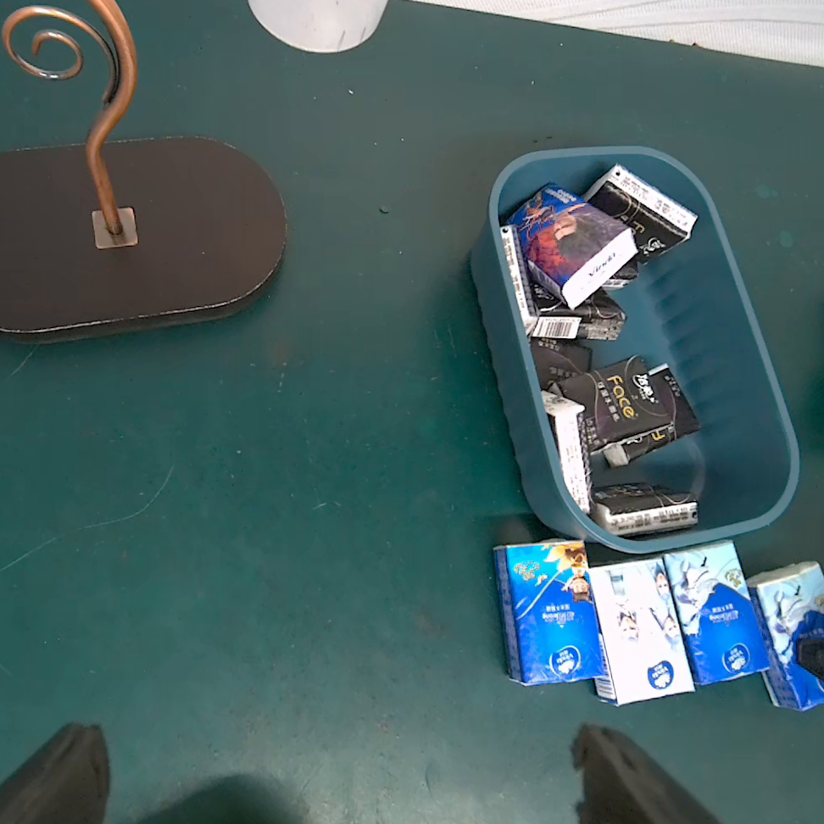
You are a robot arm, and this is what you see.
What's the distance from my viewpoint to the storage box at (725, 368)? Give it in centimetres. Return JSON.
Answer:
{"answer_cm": 36.4}
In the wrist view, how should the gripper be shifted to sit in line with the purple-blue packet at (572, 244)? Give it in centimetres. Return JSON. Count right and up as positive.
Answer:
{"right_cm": 13.6, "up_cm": 3.3}
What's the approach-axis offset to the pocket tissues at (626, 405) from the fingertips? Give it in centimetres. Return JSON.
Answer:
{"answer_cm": 25.5}
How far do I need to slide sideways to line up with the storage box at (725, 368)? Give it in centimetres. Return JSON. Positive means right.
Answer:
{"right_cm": 24.5}
